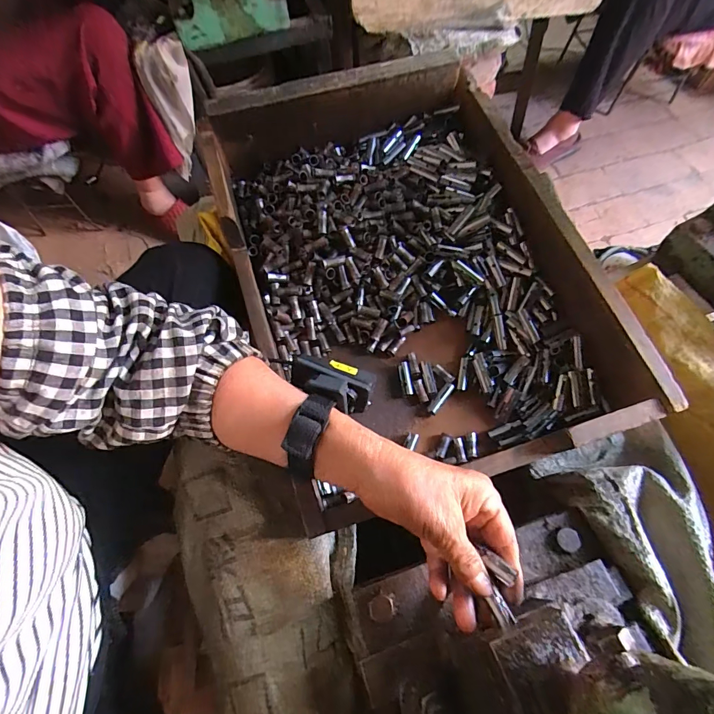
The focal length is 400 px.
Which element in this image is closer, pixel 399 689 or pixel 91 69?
pixel 399 689

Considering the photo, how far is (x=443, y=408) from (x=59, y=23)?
2.729 feet

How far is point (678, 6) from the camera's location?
0.96 m

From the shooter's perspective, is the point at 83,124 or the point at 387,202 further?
the point at 83,124

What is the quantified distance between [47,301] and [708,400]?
639mm

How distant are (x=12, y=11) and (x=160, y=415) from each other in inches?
30.22

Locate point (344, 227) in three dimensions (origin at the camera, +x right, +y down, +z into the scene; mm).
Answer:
(-13, -138, 423)

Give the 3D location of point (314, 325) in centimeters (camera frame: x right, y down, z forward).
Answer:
(-4.7, -3.5, 44.1)

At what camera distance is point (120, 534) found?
518 millimetres

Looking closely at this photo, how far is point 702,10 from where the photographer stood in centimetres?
99.3

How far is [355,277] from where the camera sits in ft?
1.41

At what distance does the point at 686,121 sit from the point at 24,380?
1790mm

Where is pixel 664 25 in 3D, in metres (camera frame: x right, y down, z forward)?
(0.776, -0.836, 1.002)

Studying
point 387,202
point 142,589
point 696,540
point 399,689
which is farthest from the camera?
point 142,589

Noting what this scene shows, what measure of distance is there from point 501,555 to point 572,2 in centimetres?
111.7

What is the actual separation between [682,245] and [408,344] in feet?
1.31

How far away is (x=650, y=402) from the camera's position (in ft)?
1.12

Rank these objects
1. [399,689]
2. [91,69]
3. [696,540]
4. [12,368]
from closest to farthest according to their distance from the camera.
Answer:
[12,368] → [399,689] → [696,540] → [91,69]

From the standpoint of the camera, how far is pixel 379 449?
284mm

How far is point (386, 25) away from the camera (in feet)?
2.64

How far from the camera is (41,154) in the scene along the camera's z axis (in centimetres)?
83.7

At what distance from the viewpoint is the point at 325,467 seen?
30.0cm

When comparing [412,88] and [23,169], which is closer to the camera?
[412,88]
